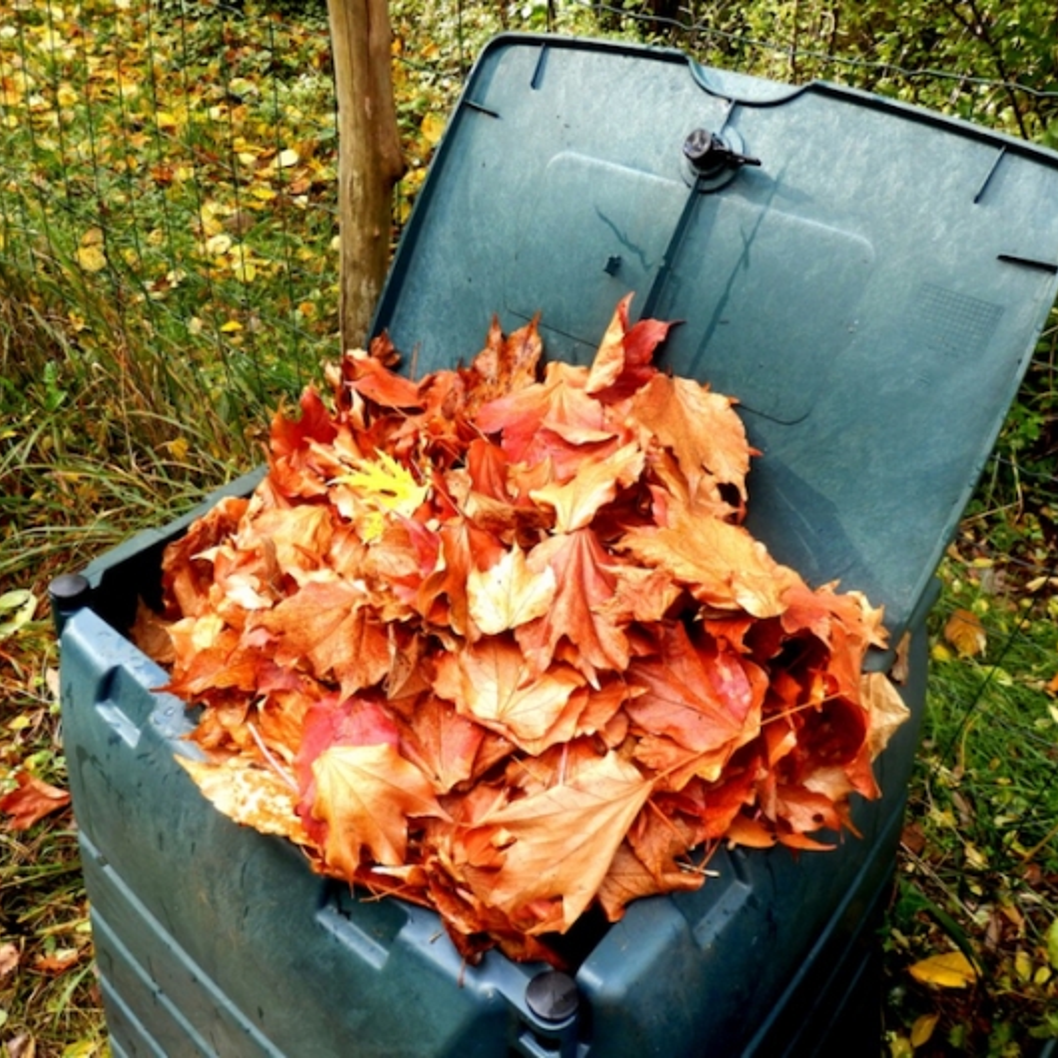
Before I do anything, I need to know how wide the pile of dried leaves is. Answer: Something like 56.3 centimeters.
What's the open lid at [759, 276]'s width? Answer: Approximately 54.6 centimeters.
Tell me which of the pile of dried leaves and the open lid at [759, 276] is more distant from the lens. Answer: The open lid is the more distant one.
